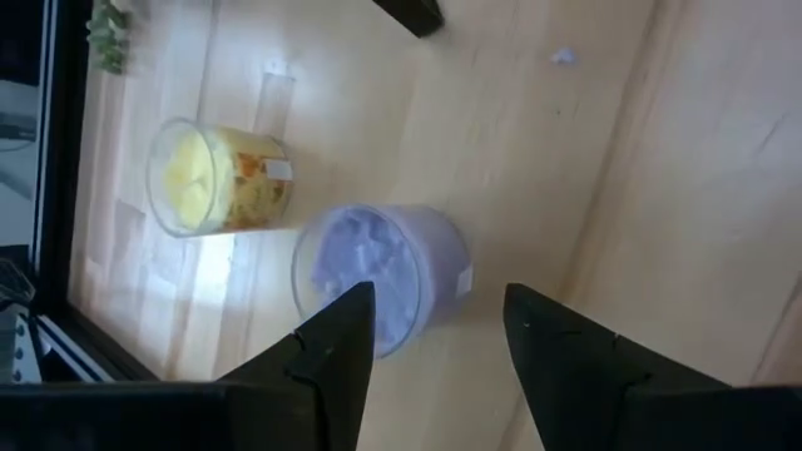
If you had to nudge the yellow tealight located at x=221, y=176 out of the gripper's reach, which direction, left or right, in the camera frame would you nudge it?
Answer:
left
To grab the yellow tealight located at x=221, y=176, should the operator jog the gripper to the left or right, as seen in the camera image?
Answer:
left
